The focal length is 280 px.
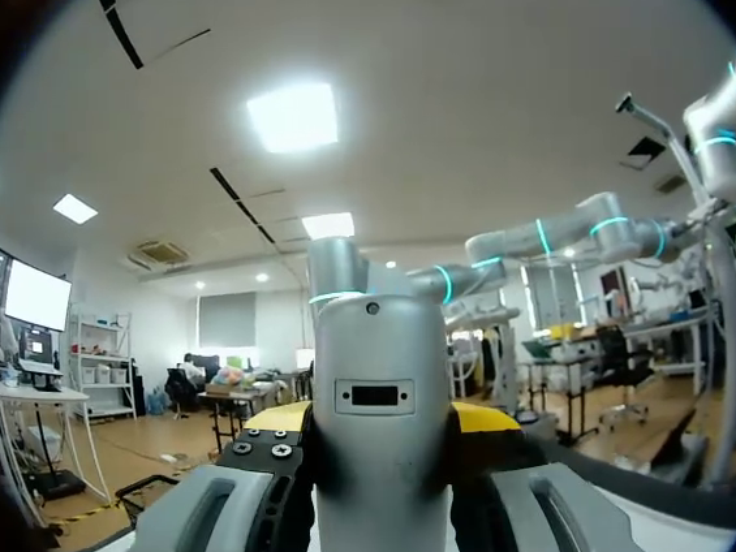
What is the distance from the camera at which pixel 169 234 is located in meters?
3.000

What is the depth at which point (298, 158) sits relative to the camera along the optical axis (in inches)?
87.73

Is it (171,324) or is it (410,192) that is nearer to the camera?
(410,192)

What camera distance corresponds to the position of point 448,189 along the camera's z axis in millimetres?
2914

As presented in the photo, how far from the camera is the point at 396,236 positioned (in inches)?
159.16

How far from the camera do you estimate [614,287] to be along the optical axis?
406.3cm

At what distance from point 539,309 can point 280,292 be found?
17.450ft

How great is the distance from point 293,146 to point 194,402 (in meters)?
4.907

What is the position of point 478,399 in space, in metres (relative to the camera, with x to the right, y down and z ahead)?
(1.712, 1.924, 3.759)

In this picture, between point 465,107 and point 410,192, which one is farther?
point 410,192

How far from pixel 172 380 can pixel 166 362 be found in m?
0.596

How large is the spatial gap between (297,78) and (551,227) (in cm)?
173.2

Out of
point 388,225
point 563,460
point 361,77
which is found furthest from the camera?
point 388,225

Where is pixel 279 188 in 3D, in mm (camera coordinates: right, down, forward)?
(-906, -894, 2611)

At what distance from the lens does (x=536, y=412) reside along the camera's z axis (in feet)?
5.734

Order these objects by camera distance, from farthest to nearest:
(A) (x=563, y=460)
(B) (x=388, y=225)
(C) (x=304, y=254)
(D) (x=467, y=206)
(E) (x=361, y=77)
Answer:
(C) (x=304, y=254)
(B) (x=388, y=225)
(D) (x=467, y=206)
(E) (x=361, y=77)
(A) (x=563, y=460)

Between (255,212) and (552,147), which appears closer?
(552,147)

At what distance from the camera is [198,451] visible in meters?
2.108

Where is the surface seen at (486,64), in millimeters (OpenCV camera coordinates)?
(771, -1470, 1344)

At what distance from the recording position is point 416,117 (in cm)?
189.9

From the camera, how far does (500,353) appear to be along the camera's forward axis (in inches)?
81.81

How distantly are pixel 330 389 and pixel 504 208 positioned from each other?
386.6 cm

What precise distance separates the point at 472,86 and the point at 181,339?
21.510ft
